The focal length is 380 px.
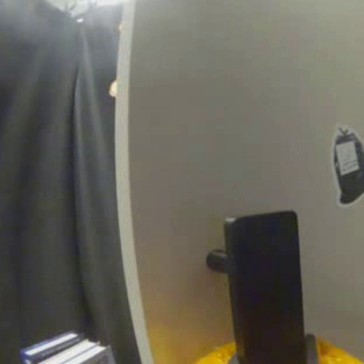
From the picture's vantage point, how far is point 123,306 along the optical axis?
105.1 cm

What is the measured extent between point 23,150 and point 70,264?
0.402 m

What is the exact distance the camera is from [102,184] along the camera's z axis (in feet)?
3.702

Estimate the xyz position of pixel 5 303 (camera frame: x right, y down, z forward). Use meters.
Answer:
(-0.479, 0.340, 0.868)

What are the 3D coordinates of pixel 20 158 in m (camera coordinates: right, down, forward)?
(-0.465, -0.073, 1.016)

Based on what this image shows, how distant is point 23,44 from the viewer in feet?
3.412

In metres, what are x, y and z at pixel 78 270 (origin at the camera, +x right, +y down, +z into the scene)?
(-0.333, 0.304, 1.131)

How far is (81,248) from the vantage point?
1139 millimetres

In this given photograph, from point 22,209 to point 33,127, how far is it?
27.5 centimetres

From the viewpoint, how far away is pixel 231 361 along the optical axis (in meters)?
0.119

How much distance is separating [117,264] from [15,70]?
27.91 inches

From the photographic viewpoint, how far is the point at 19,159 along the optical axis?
3.323ft

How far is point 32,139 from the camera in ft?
3.499

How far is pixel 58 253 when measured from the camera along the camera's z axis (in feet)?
3.553

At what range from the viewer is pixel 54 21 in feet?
3.849

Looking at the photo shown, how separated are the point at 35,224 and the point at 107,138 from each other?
0.356m
